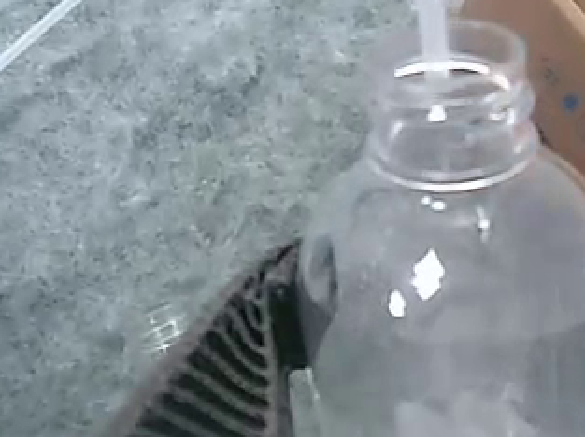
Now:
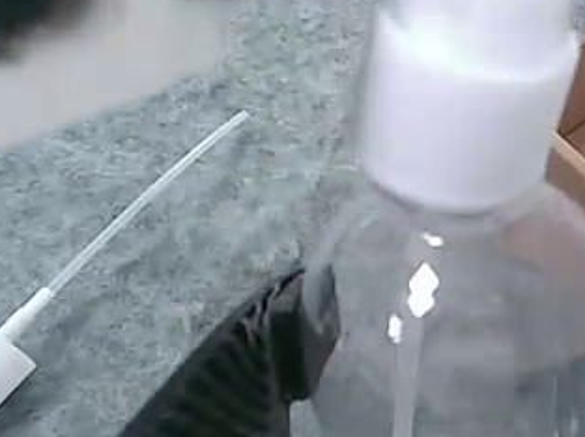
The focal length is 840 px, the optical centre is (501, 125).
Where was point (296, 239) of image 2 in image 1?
[255, 56]
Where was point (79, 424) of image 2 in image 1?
[9, 232]
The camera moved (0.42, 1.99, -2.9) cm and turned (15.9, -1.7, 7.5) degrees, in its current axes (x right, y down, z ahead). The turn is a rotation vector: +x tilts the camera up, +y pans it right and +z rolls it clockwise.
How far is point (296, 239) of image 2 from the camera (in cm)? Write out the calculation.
Same point in image 1: (255, 56)
Lens distortion: small
Without the rotation = (255, 56) rotated by (-15.9, 1.7, -7.5) degrees = (286, 322)
Parallax in y = 322 - 239 = 83 px
Pixels from centre = 322 - 125 = 197 px
Depth = (focal length × move down - pixels from centre × move ahead) / parallax = (840 × 1.99 - 197 × (-2.9)) / 83 = (1671.6 - (-571.3)) / 83 = 2242.9 / 83 = 27.0 cm
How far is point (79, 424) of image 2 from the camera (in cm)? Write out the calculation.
Same point in image 1: (9, 232)
Lens distortion: small
Without the rotation = (9, 232) rotated by (-15.9, 1.7, -7.5) degrees = (35, 549)
Parallax in y = 549 - 424 = 125 px
Pixels from centre = 549 - 125 = 424 px
Depth = (focal length × move down - pixels from centre × move ahead) / parallax = (840 × 1.99 - 424 × (-2.9)) / 125 = (1671.6 - (-1229.6)) / 125 = 2901.2 / 125 = 23.2 cm
